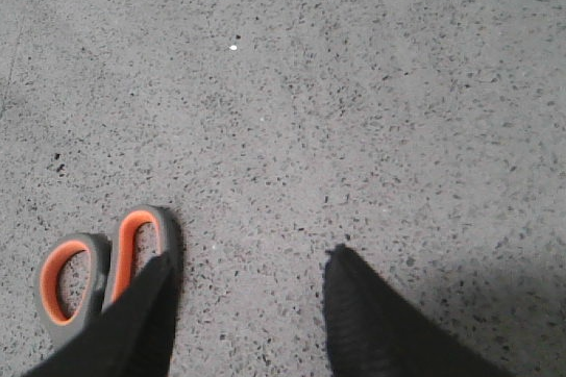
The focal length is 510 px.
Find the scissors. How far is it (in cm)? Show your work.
Position in the image: (111, 259)
Opposite edges: (36, 308), (172, 221)
Size in the image = √((172 - 36)² + (308 - 221)²) = 161 px
Real size ≈ 7.7 cm
Depth = focal length × real size / size in the image = 510 × 7.7 / 161 = 24.4 cm
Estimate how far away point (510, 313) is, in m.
0.182
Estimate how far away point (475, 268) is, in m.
0.194
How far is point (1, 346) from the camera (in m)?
0.256
